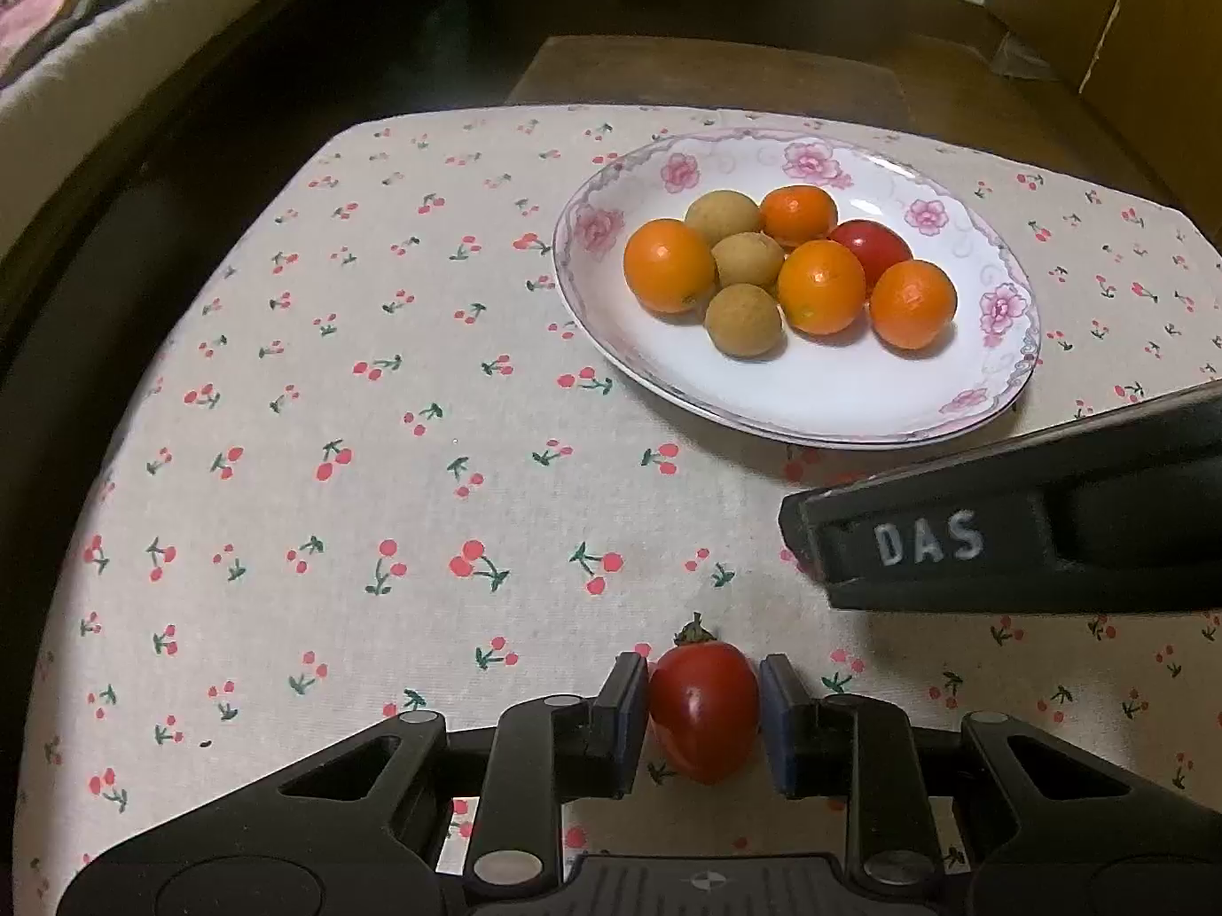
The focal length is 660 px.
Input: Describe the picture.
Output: A black gripper holds a small red tomato above a cherry-print tablecloth, with a floral plate of orange, tan and red fruit behind it and a black bar marked "DAS" at the right.
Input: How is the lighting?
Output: Indoor and fairly dim, with a dark background
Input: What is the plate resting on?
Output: The plate is resting on a table covered with a cherry-patterned cloth.
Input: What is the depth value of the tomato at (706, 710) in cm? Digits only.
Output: 14.3
